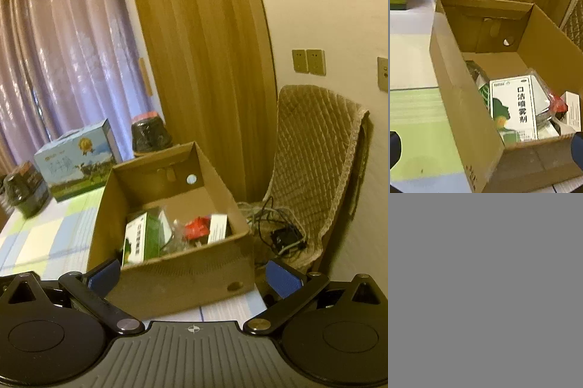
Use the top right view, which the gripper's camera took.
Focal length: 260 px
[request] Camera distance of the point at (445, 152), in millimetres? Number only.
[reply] 367
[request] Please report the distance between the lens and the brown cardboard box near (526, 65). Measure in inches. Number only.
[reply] 22.6
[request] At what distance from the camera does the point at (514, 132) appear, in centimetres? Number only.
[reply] 30.9
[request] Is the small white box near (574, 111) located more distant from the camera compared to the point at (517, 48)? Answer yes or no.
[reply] no
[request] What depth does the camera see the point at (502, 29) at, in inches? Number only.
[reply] 21.3
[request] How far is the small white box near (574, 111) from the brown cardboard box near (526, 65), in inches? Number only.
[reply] 7.9
